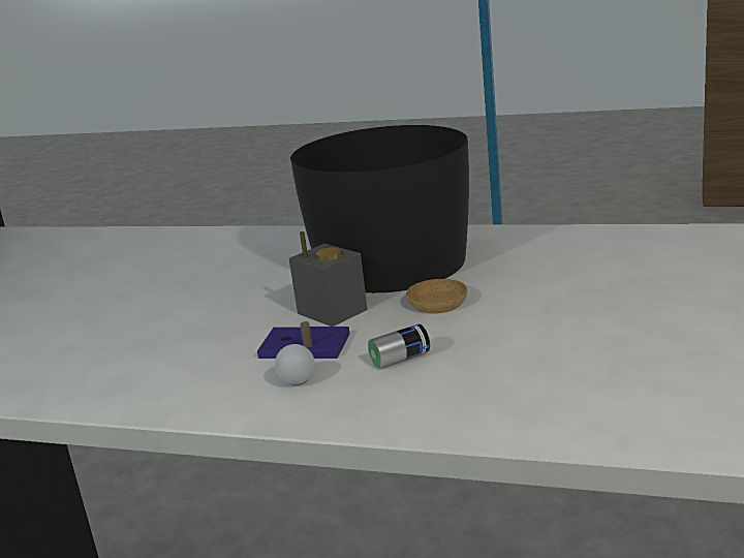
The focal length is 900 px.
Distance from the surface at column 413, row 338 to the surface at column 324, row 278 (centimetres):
15.1
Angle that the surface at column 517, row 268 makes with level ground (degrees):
0
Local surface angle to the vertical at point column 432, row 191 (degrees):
3
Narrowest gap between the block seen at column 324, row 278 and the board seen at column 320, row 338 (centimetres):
2.0
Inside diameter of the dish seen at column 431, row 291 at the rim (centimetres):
7.3
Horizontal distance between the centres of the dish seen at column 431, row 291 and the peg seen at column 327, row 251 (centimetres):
12.8
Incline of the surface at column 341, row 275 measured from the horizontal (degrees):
90
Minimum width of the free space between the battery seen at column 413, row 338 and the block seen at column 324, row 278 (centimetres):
11.1
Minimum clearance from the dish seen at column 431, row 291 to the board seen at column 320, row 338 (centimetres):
8.8
